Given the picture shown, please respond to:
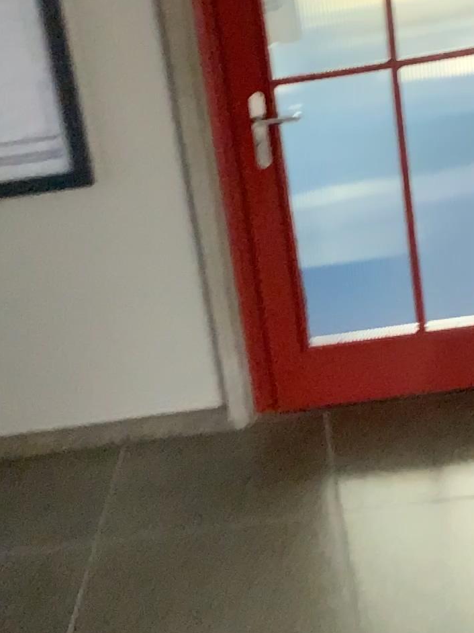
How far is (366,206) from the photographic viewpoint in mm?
3390

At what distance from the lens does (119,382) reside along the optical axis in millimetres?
3547

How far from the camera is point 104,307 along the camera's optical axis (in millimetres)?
3473

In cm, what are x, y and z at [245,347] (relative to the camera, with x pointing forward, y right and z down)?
(354, 3, 10)

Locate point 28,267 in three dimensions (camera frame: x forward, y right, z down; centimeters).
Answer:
(344, -67, -16)

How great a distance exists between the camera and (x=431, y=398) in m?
3.55

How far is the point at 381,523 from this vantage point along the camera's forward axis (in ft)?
9.32

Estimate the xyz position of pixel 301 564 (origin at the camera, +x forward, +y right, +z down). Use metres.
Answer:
(2.72, 0.16, 0.62)

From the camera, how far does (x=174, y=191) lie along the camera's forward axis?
336cm

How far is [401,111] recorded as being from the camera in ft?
10.9

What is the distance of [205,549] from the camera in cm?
286

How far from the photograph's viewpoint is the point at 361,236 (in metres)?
3.42
